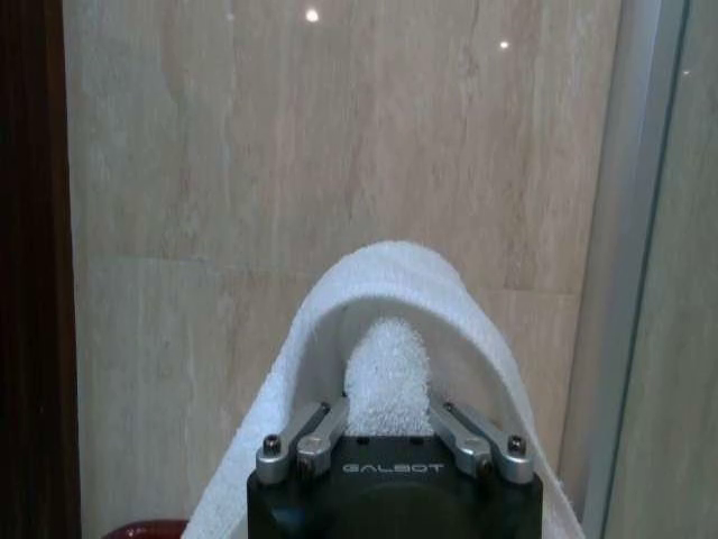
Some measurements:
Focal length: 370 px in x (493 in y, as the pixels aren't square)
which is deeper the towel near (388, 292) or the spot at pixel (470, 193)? The spot at pixel (470, 193)
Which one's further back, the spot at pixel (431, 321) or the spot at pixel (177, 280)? The spot at pixel (177, 280)
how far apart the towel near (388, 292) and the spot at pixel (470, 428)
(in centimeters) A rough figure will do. ~6 centimetres
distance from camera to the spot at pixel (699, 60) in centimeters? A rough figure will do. ~34 centimetres
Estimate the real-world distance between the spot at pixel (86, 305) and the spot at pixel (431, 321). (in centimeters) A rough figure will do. ~34 centimetres
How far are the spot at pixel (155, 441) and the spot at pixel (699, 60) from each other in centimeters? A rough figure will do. ~59 centimetres
